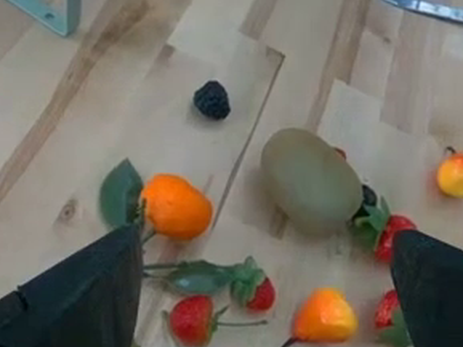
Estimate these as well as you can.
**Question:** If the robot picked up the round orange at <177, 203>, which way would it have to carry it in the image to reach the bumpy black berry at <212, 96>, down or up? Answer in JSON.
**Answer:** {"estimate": "up"}

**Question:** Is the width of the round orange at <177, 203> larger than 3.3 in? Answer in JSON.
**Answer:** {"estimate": false}

